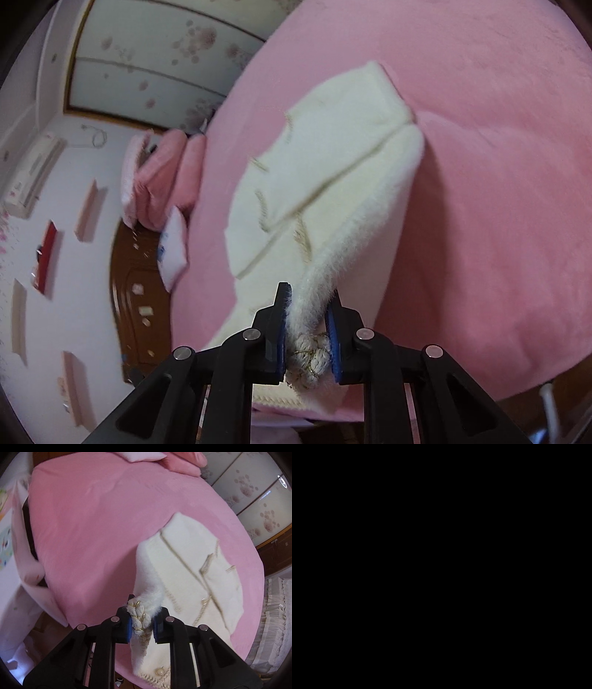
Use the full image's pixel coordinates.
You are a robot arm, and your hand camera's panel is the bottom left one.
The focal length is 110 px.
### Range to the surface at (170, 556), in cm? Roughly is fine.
35 cm

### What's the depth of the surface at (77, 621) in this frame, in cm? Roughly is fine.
23 cm

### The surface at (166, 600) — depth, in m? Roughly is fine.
0.31 m

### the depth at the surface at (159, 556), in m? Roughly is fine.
0.34 m

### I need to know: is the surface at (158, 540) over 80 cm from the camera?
no

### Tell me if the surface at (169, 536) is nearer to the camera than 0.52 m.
yes

